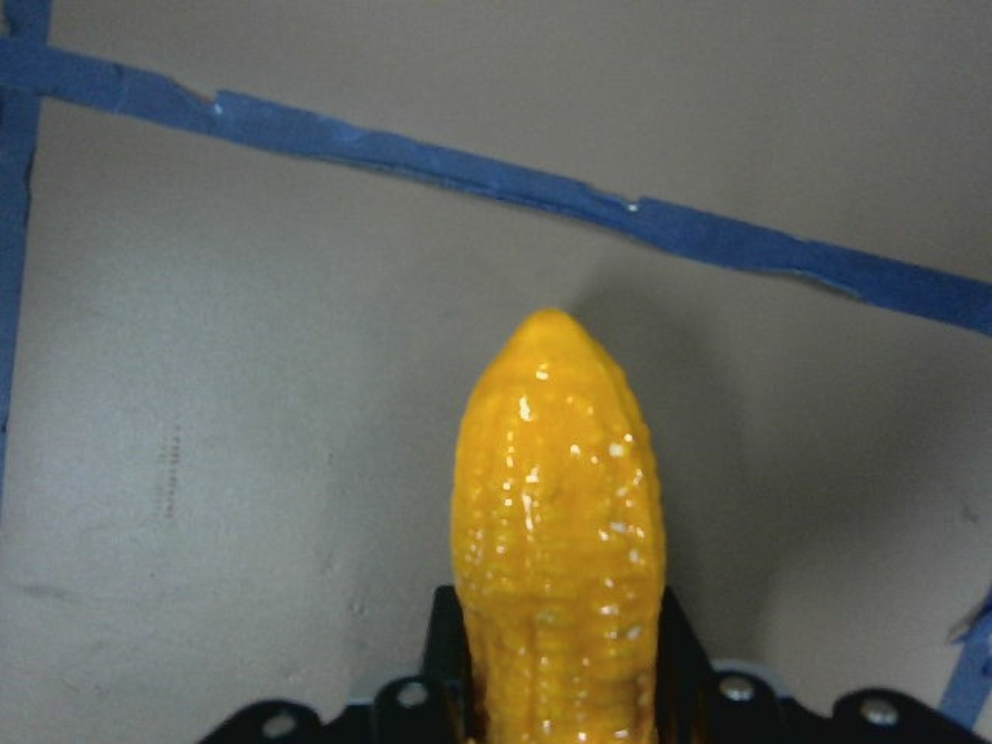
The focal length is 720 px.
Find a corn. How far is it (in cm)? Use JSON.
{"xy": [555, 502], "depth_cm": 12.3}
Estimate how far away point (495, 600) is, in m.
0.125
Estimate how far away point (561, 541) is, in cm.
12.2
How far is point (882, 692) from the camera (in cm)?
10.6
